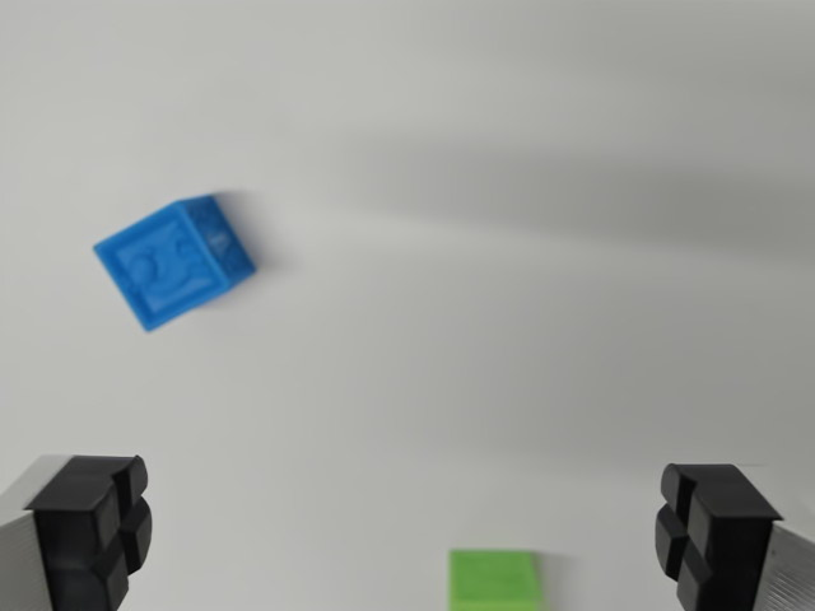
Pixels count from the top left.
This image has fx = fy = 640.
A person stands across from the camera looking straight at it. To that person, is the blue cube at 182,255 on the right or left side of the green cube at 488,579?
right

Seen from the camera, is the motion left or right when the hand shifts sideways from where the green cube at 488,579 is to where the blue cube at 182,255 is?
left

